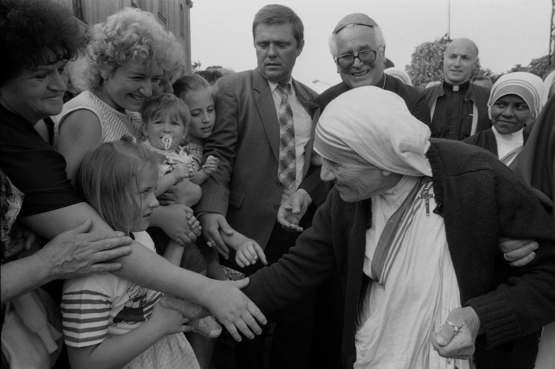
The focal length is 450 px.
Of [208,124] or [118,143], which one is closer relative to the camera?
[118,143]

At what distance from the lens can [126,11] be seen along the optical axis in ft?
8.36

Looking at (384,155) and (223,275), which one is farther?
(223,275)

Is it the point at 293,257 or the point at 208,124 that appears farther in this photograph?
the point at 208,124

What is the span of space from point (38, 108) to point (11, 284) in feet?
2.27

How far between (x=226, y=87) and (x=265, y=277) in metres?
1.46

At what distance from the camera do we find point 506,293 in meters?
1.84

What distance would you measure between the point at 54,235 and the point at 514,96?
369cm

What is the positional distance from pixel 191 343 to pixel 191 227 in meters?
0.84

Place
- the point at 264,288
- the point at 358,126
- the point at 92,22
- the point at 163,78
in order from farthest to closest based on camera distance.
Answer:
the point at 92,22 → the point at 163,78 → the point at 264,288 → the point at 358,126

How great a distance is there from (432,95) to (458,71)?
0.43 meters

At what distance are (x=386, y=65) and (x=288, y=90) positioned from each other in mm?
3141

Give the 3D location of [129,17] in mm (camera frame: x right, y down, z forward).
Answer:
(-810, -908, 2480)

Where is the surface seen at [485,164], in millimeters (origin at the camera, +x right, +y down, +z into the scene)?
(852, -81, 1865)

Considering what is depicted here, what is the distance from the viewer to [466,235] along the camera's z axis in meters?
1.83

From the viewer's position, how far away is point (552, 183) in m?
2.30

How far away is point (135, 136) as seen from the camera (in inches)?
103

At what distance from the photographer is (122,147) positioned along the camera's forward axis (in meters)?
2.01

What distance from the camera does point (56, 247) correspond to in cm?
170

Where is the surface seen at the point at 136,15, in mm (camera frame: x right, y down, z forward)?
(-783, -936, 2521)

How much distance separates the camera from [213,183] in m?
2.89

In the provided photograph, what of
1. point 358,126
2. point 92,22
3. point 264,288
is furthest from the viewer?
point 92,22

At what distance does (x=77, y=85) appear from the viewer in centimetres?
260
